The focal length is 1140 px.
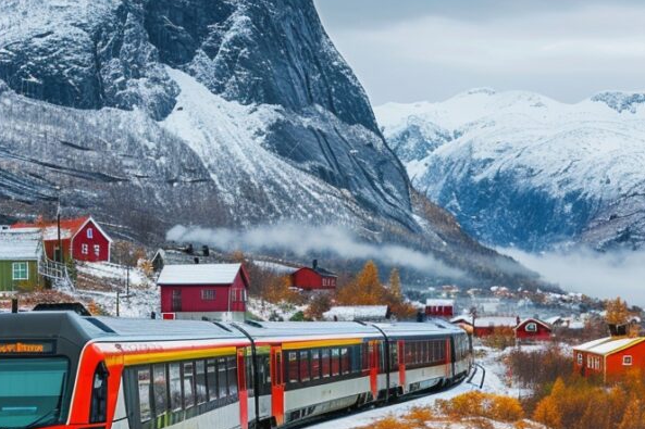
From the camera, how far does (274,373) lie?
36699 millimetres

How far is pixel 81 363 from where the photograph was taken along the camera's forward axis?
1985 centimetres

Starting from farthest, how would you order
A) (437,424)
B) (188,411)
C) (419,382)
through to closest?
(419,382), (437,424), (188,411)

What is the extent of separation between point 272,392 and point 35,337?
17159 millimetres

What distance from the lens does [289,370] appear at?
38334 millimetres

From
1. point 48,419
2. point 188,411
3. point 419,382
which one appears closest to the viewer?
point 48,419

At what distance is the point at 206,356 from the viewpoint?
28.5 metres

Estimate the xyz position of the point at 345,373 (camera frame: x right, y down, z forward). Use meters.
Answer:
(0.91, 6.37, 45.50)

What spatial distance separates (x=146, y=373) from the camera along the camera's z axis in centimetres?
2311

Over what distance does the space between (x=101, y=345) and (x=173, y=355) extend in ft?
16.2

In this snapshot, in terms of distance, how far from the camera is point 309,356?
1591 inches

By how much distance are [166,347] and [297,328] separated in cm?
1532

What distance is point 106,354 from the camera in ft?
67.3

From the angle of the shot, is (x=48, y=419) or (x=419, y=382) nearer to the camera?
(x=48, y=419)

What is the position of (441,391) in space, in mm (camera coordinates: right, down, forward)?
(6760, 10119, 64524)

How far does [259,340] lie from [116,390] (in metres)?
13.9

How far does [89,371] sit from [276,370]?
682 inches

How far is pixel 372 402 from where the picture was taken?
51.4 metres

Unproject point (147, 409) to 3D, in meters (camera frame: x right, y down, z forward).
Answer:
(-3.54, 3.96, 23.04)

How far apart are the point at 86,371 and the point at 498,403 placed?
1760 inches

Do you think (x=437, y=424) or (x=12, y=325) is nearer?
(x=12, y=325)

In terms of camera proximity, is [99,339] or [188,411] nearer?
[99,339]

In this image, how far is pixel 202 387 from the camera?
2823cm
